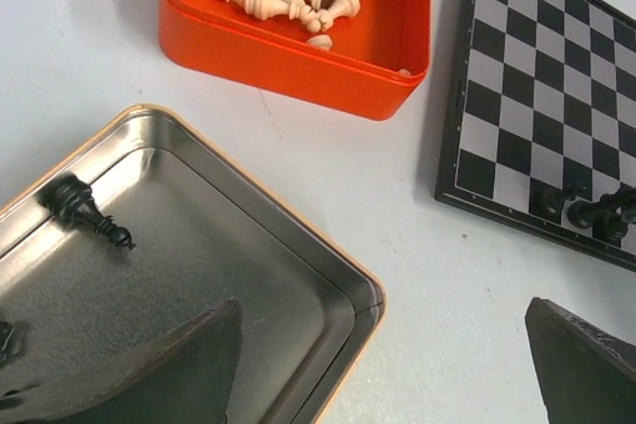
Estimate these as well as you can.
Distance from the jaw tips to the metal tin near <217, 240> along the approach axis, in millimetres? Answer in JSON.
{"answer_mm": 114}
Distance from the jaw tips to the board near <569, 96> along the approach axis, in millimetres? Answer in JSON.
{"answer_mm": 325}
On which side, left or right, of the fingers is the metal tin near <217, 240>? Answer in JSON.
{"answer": "left"}
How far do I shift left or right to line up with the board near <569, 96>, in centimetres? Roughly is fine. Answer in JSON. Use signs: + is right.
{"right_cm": 18}
